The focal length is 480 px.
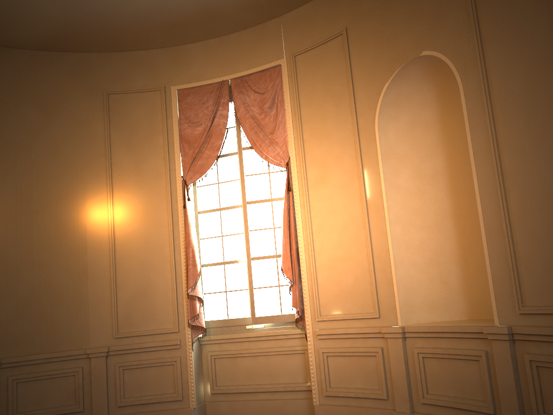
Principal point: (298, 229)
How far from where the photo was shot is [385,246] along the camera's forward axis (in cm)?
430

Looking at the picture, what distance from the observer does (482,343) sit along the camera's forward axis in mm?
3534

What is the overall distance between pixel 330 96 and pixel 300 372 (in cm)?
285

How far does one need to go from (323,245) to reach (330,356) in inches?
42.7

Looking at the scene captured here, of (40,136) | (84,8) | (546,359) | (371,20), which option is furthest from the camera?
(40,136)

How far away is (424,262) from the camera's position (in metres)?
4.33

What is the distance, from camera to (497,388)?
3.42m

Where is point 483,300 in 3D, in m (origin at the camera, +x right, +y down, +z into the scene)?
(1.56, 0.60, 4.05)

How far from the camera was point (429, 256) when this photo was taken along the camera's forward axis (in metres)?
4.33

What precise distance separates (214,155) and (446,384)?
3348 mm

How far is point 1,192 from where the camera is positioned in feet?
16.6

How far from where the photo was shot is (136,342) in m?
5.18

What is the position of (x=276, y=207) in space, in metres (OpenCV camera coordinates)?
(-0.24, -0.25, 5.25)

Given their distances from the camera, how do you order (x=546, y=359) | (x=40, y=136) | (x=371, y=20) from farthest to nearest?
(x=40, y=136) → (x=371, y=20) → (x=546, y=359)

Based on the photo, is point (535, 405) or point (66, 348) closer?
point (535, 405)

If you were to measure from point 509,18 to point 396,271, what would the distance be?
6.98 feet

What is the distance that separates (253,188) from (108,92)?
2052mm

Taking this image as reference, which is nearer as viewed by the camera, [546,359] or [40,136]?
[546,359]

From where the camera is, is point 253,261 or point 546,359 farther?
point 253,261

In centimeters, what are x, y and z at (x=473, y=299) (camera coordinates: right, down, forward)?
(151, 60, 412)

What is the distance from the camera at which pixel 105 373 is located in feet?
16.6

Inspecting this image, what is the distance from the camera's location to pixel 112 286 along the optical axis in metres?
5.21

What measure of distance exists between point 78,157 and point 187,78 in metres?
1.52
